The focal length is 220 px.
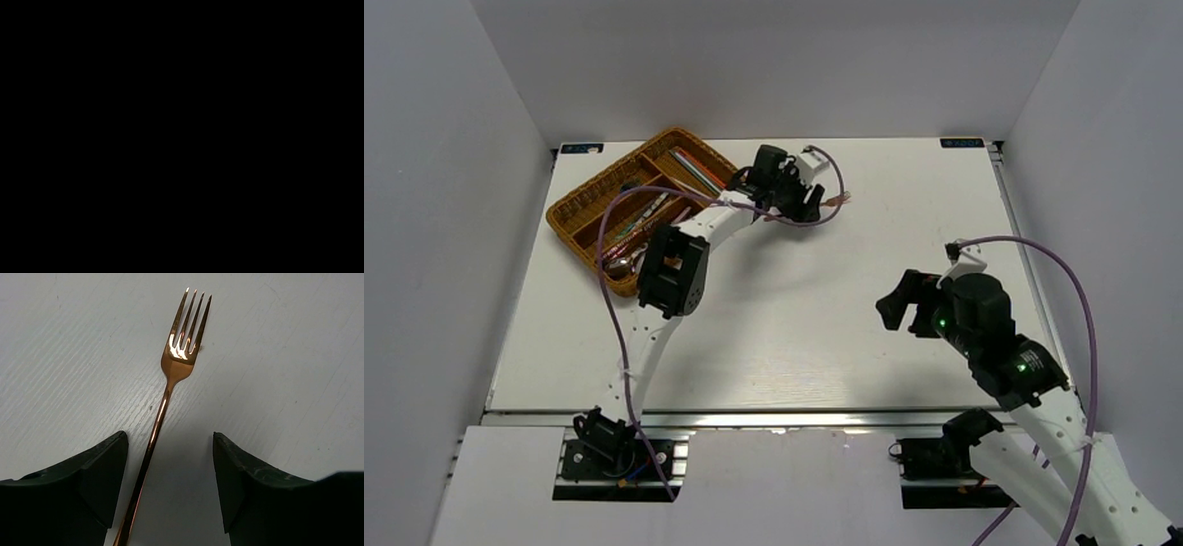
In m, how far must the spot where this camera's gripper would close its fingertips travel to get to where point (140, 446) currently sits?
0.02

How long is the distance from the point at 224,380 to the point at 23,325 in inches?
5.76

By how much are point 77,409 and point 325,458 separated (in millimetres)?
179

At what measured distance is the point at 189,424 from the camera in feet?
0.51

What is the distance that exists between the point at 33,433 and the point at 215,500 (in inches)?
5.14

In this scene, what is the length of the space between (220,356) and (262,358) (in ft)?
0.10

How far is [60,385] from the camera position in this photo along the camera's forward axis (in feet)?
0.50

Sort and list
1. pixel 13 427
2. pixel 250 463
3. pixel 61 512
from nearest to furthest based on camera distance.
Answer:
pixel 61 512 < pixel 250 463 < pixel 13 427

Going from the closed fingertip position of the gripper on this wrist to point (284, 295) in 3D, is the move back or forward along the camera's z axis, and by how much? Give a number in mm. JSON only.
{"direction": "forward", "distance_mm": 21}

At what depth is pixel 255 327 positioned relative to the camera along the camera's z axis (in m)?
0.17

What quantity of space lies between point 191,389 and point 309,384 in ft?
0.29

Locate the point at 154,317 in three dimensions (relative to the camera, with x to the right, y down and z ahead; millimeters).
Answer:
(-16, -68, 161)

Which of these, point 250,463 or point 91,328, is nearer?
point 250,463

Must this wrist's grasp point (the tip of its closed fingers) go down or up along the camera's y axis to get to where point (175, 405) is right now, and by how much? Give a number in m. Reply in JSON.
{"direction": "up", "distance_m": 0.021}

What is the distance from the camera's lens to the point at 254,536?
0.238 feet

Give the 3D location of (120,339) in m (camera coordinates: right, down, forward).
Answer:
(-0.041, -0.051, 0.158)

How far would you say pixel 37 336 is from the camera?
154 millimetres

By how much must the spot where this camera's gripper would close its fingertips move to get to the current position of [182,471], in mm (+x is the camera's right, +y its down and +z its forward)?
(9, 24, 3)

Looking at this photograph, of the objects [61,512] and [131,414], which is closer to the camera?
[61,512]

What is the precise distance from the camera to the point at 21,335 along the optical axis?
15.3cm

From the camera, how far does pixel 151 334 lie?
160 millimetres

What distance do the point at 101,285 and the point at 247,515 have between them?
17.2cm

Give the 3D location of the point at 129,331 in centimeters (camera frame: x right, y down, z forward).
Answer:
(-3.4, -5.7, 15.9)

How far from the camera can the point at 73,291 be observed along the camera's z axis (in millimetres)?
159

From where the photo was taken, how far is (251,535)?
0.242 feet

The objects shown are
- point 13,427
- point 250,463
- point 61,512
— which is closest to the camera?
point 61,512

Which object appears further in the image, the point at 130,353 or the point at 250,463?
the point at 130,353
